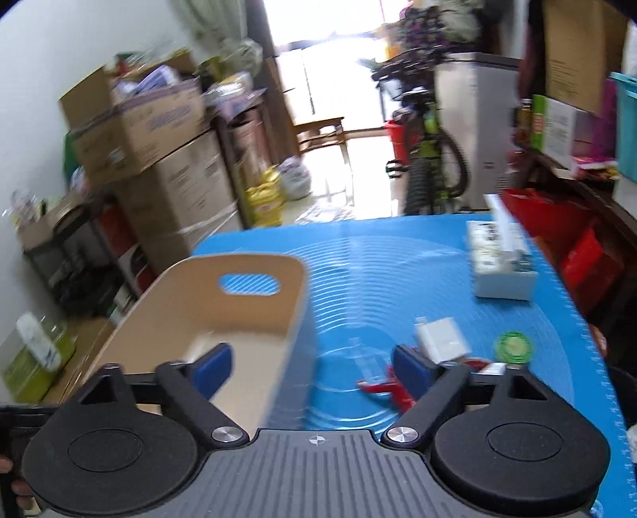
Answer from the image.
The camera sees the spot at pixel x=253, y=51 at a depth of 137.2 cm.
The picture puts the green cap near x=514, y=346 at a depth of 28.7 cm.
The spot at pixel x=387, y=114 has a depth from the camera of 273.2 cm.
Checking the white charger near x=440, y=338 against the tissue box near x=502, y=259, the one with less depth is the white charger.
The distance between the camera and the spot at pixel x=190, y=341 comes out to 39.2 cm.
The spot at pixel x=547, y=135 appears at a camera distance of 71.4 cm.
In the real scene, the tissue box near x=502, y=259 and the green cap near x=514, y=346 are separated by 12.4 cm, point to point.
